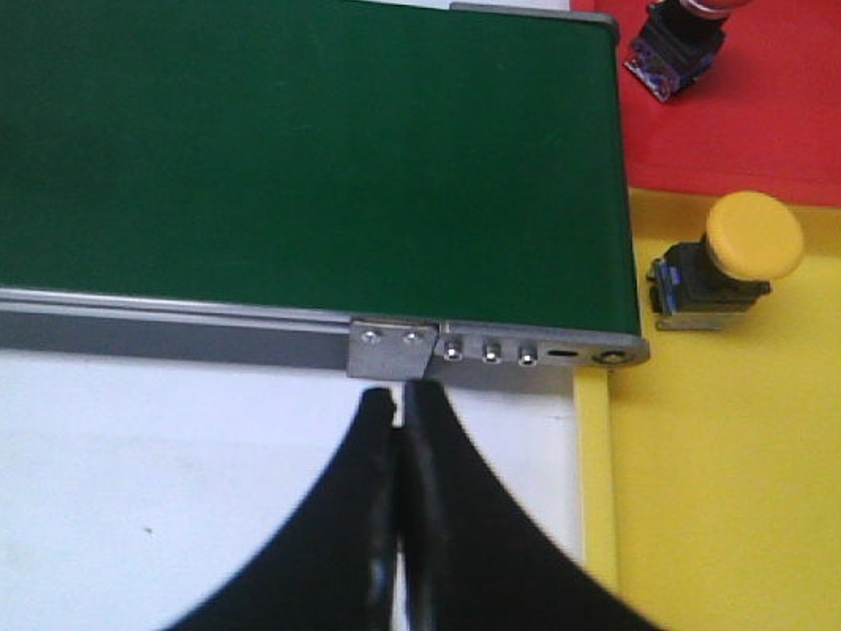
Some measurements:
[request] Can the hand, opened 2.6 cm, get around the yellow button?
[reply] no
